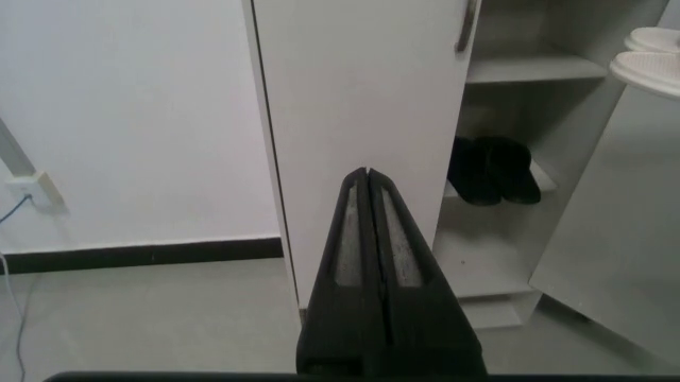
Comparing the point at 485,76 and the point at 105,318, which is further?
the point at 105,318

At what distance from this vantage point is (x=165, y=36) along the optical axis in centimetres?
69.2

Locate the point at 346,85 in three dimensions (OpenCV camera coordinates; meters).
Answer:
(0.013, -0.147, 0.462)

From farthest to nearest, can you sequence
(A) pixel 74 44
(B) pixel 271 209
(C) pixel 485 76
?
1. (B) pixel 271 209
2. (A) pixel 74 44
3. (C) pixel 485 76

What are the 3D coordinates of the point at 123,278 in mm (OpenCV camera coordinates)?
(-622, 242, 1007)

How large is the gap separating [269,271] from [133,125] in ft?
1.69

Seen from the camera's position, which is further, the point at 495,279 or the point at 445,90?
the point at 495,279

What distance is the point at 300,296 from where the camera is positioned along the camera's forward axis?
2.360ft

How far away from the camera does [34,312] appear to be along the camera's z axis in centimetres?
93.8

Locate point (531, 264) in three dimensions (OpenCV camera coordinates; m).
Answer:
(0.454, 0.161, 0.803)

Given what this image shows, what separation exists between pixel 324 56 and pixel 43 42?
0.63 meters

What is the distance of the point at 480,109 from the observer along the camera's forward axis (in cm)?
83.8

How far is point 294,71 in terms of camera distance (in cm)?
44.4

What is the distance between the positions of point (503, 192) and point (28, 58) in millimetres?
986

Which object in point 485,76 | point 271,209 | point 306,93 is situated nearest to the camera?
point 306,93

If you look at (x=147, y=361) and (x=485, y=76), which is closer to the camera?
(x=485, y=76)

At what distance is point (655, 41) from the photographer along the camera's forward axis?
1.127ft

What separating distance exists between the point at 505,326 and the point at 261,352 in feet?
2.01

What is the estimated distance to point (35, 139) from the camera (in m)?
0.80

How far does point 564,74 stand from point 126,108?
2.836 feet

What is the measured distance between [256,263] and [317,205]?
1.741 ft

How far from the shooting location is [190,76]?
738 mm

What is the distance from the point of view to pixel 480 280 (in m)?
0.81
